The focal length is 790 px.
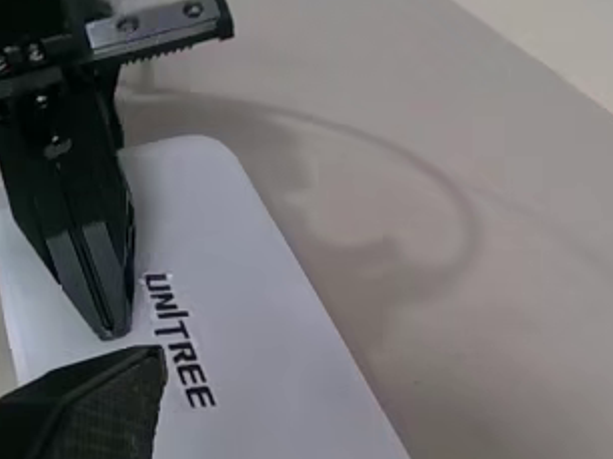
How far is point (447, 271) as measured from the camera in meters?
0.284

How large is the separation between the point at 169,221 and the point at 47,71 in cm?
6.3

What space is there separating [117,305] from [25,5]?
0.084m

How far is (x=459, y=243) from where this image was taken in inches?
11.66

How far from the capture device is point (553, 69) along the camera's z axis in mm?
410

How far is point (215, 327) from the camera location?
0.231 m

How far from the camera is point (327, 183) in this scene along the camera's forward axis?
1.060 feet

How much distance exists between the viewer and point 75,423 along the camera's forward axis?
0.075 metres

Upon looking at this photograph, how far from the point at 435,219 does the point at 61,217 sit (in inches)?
5.57

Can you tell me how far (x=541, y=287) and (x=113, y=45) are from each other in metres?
0.162

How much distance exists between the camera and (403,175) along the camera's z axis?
32.9 centimetres

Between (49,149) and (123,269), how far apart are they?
4.0cm

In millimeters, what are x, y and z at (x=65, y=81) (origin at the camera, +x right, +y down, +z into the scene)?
(-68, -42, 236)

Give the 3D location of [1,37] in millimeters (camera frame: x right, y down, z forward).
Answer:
(-80, -50, 220)

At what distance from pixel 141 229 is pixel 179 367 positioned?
6.0 centimetres

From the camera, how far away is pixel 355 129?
355mm

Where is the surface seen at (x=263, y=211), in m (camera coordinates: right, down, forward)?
(-0.014, -0.006, 0.272)

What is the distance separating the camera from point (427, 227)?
0.303 meters
